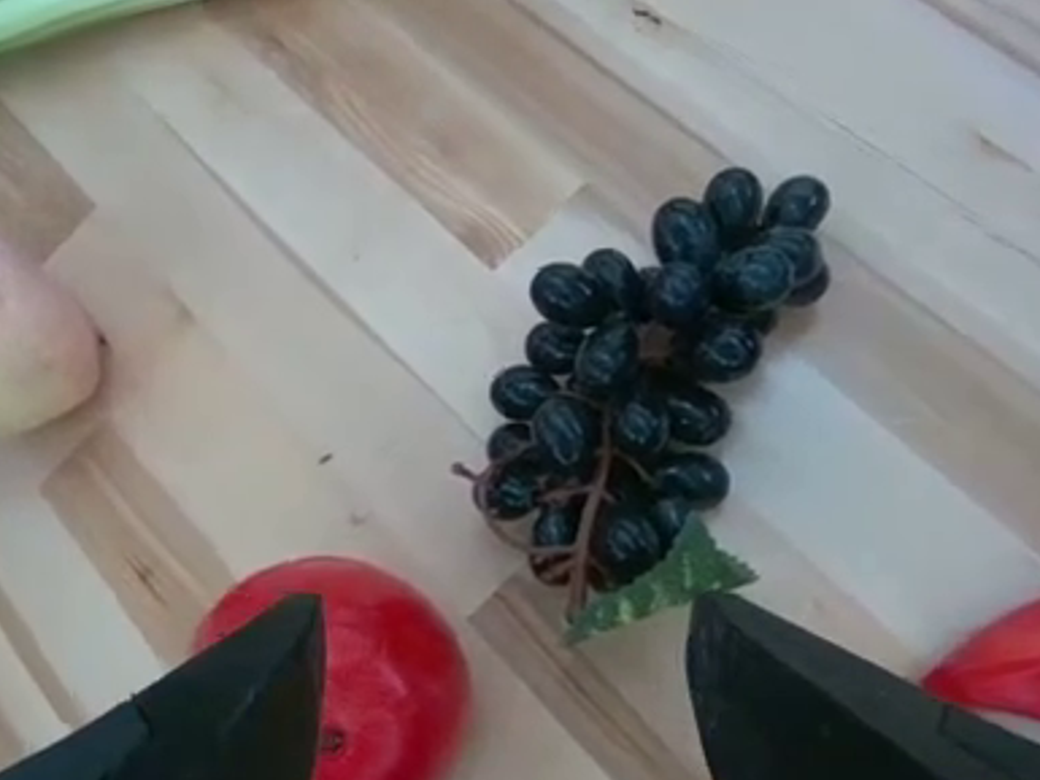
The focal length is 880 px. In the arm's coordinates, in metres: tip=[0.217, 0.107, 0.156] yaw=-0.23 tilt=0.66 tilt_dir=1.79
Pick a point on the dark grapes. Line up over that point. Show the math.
Dark grapes: at (652, 368)
Where the gripper would land: (645, 656)
Error right in the picture ~ 0.008 m
Error up in the picture ~ 0.080 m
Picture right, in the arm's axes = (cos(yaw), sin(yaw)) = (cos(-0.23), sin(-0.23)) = (0.974, -0.228)
Picture up, in the arm's axes = (-sin(yaw), cos(yaw)) = (0.228, 0.974)
Move = error right * picture right + error up * picture up = 0.008 * (0.974, -0.228) + 0.080 * (0.228, 0.974) = (0.026, 0.076) m
New position = tip + move = (0.217, 0.107) + (0.026, 0.076) = (0.243, 0.183) m
Distance to move = sqrt(0.026**2 + 0.076**2) = 0.080 m
Lined up before the move (within 0.02 m)? 0.080 >= 0.02, so no
